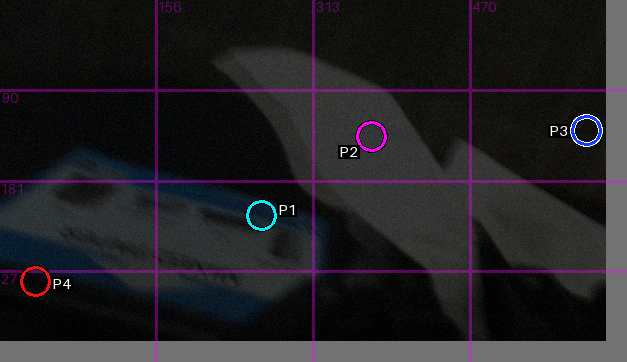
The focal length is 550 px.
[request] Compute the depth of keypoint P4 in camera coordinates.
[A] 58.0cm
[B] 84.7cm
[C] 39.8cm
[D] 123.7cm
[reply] [C]
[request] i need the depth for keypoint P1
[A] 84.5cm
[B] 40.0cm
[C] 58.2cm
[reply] [C]
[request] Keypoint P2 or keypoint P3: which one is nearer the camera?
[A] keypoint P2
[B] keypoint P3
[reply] [A]
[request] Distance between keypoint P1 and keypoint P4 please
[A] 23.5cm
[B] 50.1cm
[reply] [A]
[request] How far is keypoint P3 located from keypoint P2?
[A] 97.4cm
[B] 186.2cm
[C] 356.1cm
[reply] [A]
